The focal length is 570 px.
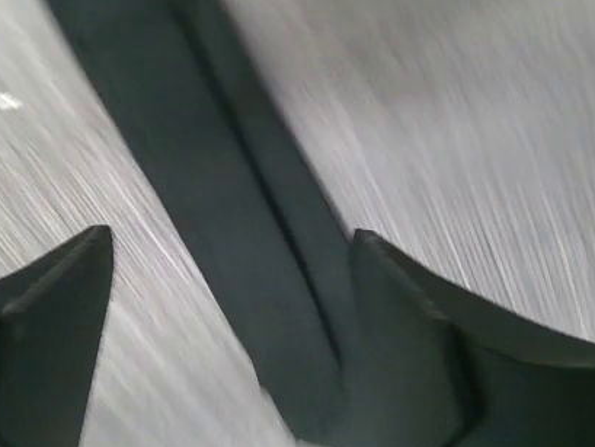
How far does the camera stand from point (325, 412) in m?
0.280

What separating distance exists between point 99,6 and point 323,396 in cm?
19.5

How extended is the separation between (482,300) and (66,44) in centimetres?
15.1

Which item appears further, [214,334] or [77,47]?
[214,334]

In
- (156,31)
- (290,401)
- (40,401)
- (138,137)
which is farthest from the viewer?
(290,401)

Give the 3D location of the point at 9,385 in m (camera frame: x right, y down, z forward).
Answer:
(-0.043, 0.024, 0.083)

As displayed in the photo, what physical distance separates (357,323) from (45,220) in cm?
13.5

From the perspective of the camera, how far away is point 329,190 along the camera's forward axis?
21.2cm

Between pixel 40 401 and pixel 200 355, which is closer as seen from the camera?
pixel 40 401

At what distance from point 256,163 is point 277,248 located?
0.038 metres

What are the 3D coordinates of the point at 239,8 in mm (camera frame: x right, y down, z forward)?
(-18, -68, 173)

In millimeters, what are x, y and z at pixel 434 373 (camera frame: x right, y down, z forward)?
(21, 23, 92)

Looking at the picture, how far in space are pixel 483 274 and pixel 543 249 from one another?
0.024m

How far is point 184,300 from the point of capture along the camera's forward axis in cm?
24.2

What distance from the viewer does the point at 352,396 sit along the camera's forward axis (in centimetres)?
27.3

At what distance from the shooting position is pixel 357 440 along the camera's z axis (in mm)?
292

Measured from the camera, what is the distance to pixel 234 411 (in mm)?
281

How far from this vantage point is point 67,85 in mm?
187

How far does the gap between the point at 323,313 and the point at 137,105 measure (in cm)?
11.5

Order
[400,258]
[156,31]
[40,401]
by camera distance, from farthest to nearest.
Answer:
1. [156,31]
2. [400,258]
3. [40,401]

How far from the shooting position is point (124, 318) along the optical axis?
0.248m

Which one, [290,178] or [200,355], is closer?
[290,178]

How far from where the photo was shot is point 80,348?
0.394 ft
